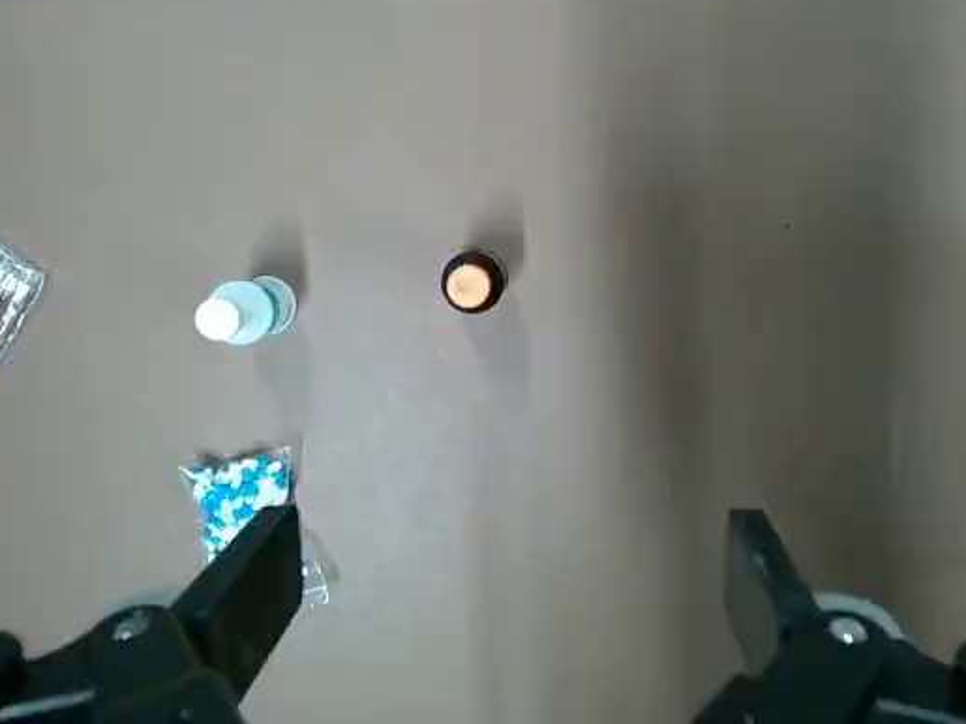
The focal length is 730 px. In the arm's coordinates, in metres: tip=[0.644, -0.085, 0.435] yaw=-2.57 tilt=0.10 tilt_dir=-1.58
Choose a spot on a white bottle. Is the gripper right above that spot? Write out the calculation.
White bottle: pixel (256, 310)
Spot straight below the gripper: (525, 324)
Error right in the picture ≈ -0.191 m
Error up in the picture ≈ 0.018 m
Picture right, in the arm's axes = (cos(yaw), sin(yaw)) = (cos(-2.57), sin(-2.57)) = (-0.841, -0.541)
Picture up, in the arm's axes = (-sin(yaw), cos(yaw)) = (0.541, -0.841)
Move = error right · picture right + error up · picture up = -0.191 · (-0.841, -0.541) + 0.018 · (0.541, -0.841) = (0.170, 0.088) m
New position = tip + move = (0.644, -0.085) + (0.170, 0.088) = (0.814, 0.003) m
Distance to move = √(0.170² + 0.088²) = 0.191 m
Lined up (within 0.02 m)? 0.191 ≥ 0.02, so no
